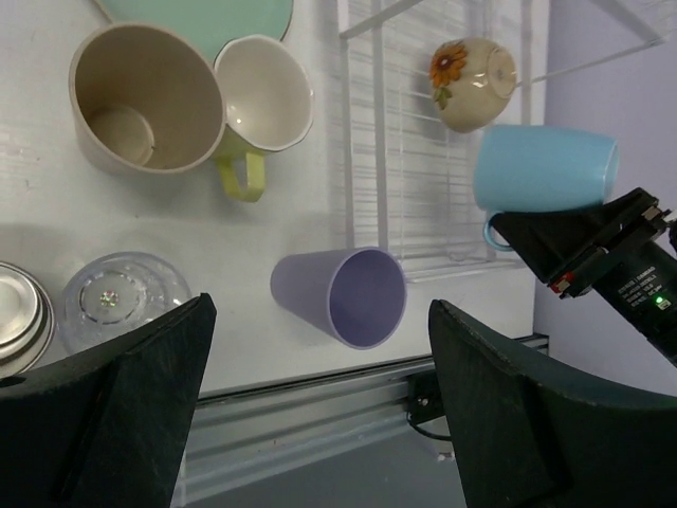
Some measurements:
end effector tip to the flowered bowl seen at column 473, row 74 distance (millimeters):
428
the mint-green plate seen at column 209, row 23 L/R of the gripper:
left
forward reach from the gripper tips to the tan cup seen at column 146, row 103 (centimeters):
22.1
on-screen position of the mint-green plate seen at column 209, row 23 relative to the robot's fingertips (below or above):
above
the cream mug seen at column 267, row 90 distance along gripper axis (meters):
0.235
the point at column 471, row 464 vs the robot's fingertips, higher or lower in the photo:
lower
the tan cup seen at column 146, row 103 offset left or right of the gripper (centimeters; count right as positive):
-15.0
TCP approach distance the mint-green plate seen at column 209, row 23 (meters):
0.324
